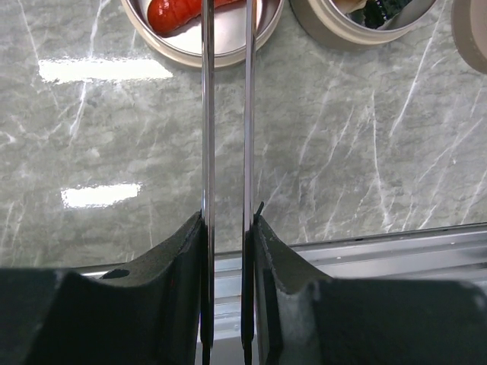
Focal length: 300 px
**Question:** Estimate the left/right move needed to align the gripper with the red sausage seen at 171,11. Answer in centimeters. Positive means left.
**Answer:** 4.8

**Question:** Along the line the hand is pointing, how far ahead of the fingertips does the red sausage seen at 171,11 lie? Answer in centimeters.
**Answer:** 15.1

